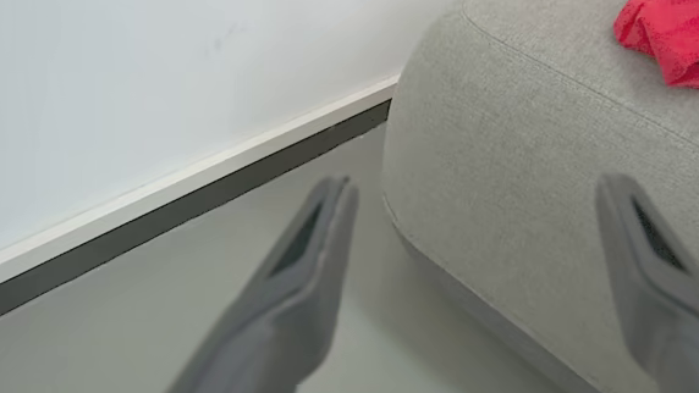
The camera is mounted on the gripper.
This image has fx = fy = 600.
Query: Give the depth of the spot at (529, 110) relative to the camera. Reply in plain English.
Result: Around 415 mm.
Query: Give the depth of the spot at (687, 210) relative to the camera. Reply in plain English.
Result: Around 347 mm.
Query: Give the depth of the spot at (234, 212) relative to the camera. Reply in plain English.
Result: Around 730 mm.
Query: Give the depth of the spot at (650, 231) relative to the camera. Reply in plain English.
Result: Around 84 mm.
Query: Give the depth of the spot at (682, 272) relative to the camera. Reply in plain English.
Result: Around 75 mm.
